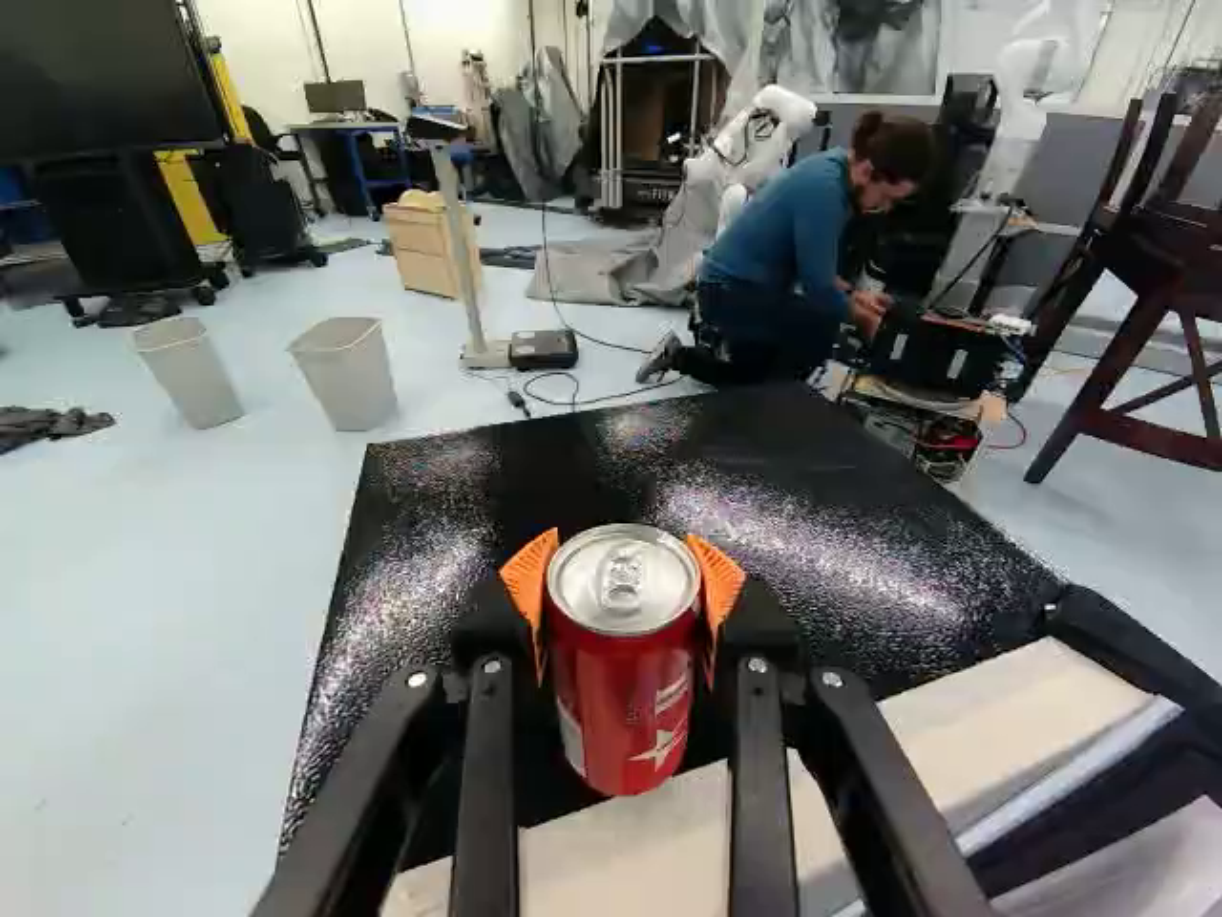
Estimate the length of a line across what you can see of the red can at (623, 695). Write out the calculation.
Physical size ≈ 11.8 cm
Opposite edges: (623, 524), (623, 793)
Size in the image = 793 − 524 = 269 px
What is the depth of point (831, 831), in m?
0.197
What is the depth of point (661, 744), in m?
0.186
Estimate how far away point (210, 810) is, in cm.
85.7
